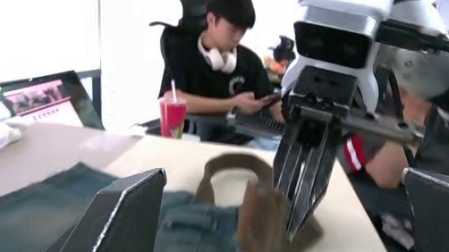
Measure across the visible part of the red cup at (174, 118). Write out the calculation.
Real span ≈ 7.2 cm
Edge pixels: (161, 118), (184, 118)
Apparent span = 184 - 161 = 23 px
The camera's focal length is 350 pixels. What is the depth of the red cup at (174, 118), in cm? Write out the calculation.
Depth = focal length × real span / apparent span = 350 × 7.2 / 23 = 109.6 cm
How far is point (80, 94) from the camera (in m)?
1.104
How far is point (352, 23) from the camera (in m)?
0.195
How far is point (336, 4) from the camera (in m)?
0.197
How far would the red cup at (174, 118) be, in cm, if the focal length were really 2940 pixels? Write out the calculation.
Depth = focal length × real span / apparent span = 2940 × 7.2 / 23 = 920.3 cm
